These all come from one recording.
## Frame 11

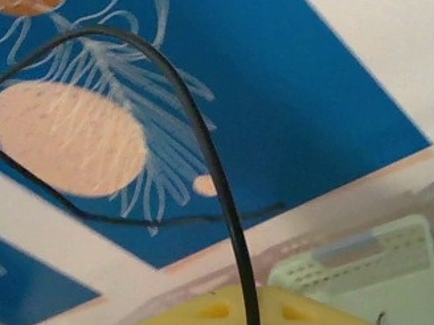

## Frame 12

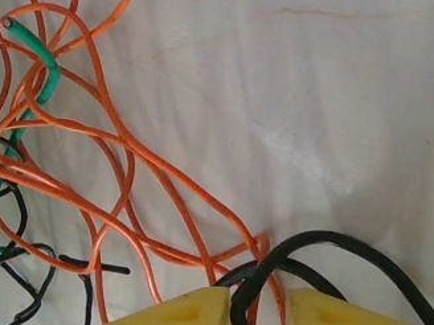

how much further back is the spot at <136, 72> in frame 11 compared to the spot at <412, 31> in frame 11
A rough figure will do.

0.07 meters.

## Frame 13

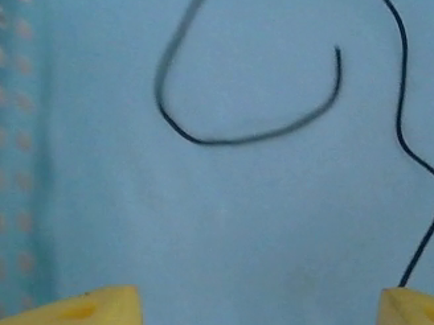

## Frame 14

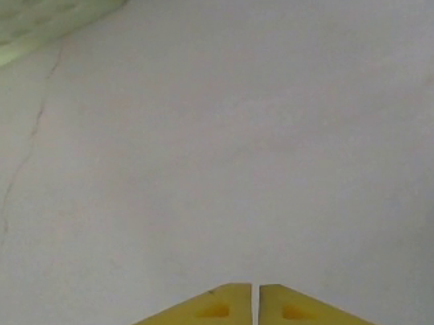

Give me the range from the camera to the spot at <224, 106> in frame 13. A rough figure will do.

0.21 meters.

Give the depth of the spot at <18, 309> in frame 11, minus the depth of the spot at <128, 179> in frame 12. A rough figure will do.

0.75 meters.

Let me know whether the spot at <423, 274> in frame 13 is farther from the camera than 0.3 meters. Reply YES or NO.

NO.

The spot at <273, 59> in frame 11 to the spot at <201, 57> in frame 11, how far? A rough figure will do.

0.06 meters.

